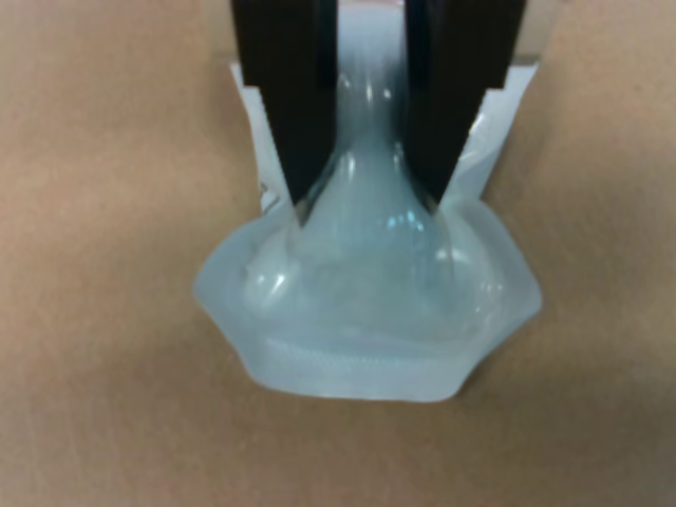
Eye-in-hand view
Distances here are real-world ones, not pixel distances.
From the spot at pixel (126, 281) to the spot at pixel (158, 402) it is 0.025 m.
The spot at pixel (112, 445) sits 0.112 m from the camera.
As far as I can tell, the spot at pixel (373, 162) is 0.114 m from the camera.
